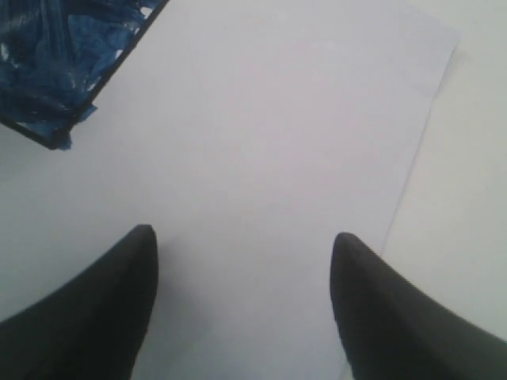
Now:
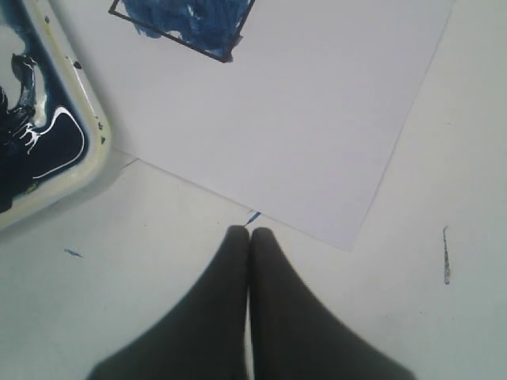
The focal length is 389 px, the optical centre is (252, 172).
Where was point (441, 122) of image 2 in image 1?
[442, 269]
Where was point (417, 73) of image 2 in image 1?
[403, 177]
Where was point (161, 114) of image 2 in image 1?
out of view
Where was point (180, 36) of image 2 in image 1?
out of view
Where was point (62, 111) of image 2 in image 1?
out of view
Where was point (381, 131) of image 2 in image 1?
hidden
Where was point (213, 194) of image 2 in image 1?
out of view
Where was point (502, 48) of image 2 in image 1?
out of view
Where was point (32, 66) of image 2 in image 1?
out of view
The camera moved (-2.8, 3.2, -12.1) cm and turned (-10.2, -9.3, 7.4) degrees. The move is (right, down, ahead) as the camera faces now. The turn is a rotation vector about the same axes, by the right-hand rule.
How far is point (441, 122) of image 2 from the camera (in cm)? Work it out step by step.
In image 1: (442, 269)
Lens distortion: small
Without the rotation = (442, 269) rotated by (10.2, 9.3, -7.4) degrees = (529, 173)
Shift in x = 529 - 441 = 88 px
Pixels from centre = 529 - 252 = 277 px
Depth = (focal length * move right - pixels from centre * move ahead) / shift = (389 * (-2.8) - 277 * (-12.1)) / 88 = (-1089.2 - (-3351.7)) / 88 = 2262.5 / 88 = 25.7 cm
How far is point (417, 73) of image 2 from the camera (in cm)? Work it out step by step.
In image 1: (403, 177)
Lens distortion: small
Without the rotation = (403, 177) rotated by (10.2, 9.3, -7.4) degrees = (480, 79)
Shift in x = 480 - 417 = 63 px
Pixels from centre = 480 - 252 = 228 px
Depth = (focal length * move right - pixels from centre * move ahead) / shift = (389 * (-2.8) - 228 * (-12.1)) / 63 = (-1089.2 - (-2758.8)) / 63 = 1669.6 / 63 = 26.5 cm
